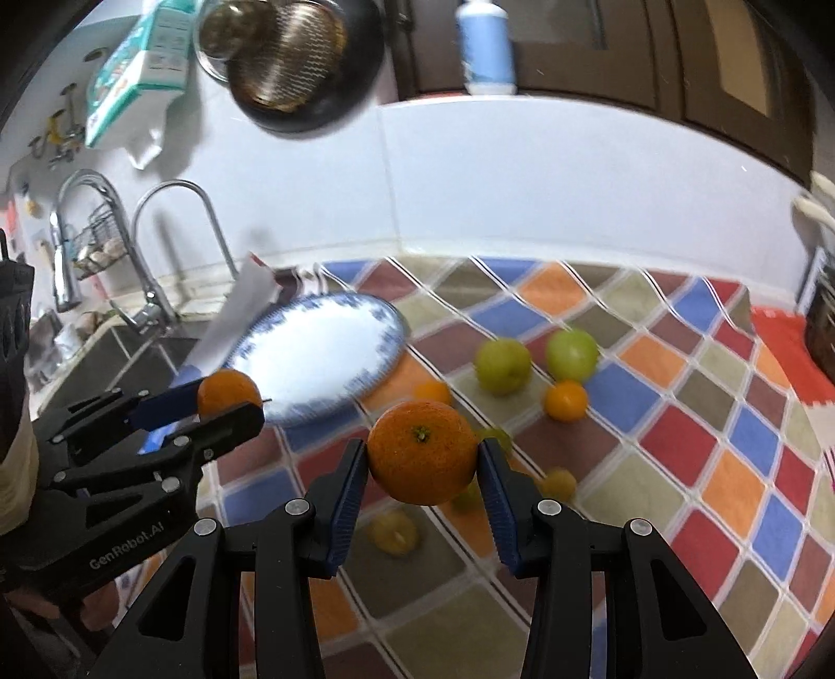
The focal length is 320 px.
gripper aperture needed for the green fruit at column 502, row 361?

0.046 meters

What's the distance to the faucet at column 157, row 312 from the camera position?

0.469 meters

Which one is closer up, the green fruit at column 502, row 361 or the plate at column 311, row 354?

the green fruit

